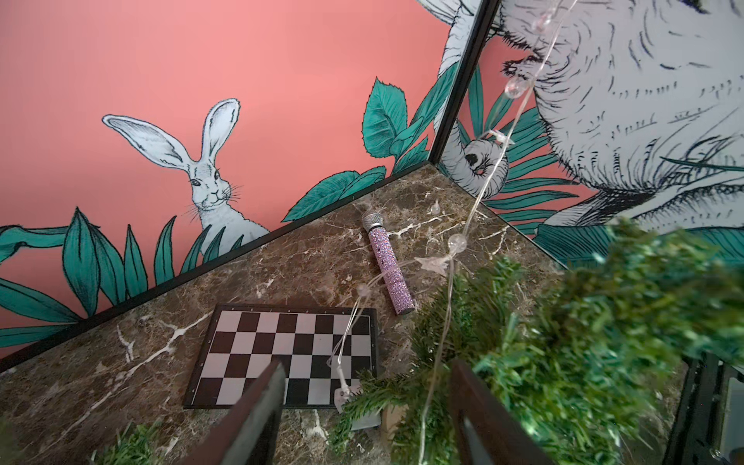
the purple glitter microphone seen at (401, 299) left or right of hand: right
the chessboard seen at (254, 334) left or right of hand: left
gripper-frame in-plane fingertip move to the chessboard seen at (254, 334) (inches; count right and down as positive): -7.2, 10.1
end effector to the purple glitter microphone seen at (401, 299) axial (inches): 12.7
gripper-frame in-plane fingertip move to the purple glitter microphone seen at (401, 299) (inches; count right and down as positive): 2.7, 10.1
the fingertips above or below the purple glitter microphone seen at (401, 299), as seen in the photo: below
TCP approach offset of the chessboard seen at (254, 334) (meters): 0.245
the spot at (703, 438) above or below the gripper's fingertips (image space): below
